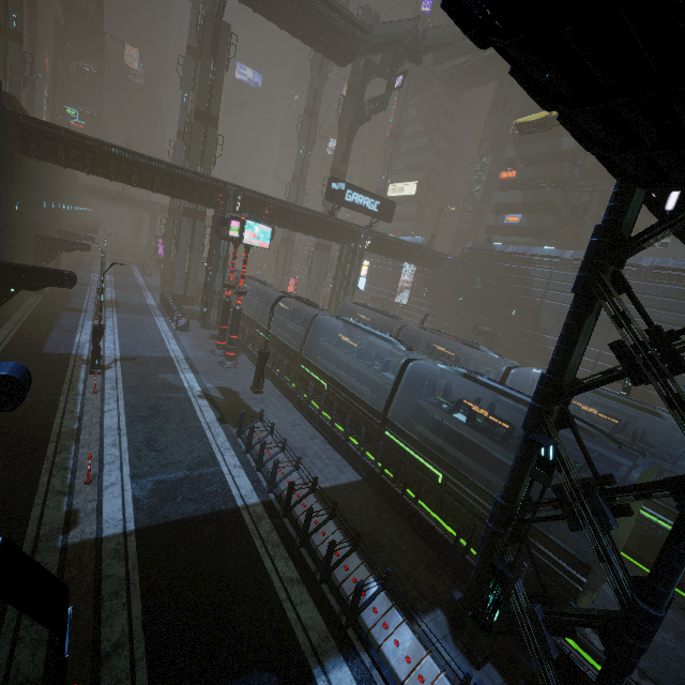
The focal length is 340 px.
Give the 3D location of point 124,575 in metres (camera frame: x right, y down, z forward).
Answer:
(-5.02, 5.37, 7.90)

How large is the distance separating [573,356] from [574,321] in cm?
76

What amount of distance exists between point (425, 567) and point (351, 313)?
72.7ft

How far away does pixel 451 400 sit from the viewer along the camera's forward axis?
1434cm

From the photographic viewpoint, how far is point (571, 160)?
41812 mm

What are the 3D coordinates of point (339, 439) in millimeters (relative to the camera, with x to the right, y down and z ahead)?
(-118, 4280, 15133)

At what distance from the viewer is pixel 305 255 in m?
72.4

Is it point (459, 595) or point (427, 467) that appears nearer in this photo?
point (459, 595)

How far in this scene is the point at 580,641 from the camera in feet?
30.9

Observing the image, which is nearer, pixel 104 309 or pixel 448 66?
pixel 104 309

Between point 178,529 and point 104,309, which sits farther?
point 104,309

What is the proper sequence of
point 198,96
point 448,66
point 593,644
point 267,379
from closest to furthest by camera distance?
point 593,644 < point 267,379 < point 198,96 < point 448,66

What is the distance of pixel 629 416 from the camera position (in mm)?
15312

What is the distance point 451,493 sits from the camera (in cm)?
1205

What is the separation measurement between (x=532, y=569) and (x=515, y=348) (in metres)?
28.5

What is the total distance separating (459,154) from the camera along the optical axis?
2544 inches

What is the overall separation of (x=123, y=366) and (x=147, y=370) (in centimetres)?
125

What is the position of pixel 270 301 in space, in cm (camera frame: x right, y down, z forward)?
(-589, -336, 2792)

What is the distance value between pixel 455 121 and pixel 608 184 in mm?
33929

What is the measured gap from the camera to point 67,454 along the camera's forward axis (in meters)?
11.3

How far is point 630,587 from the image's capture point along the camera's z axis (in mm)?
5949

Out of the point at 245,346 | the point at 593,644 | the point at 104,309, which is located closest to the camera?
the point at 593,644

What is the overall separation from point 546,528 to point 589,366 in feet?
82.0
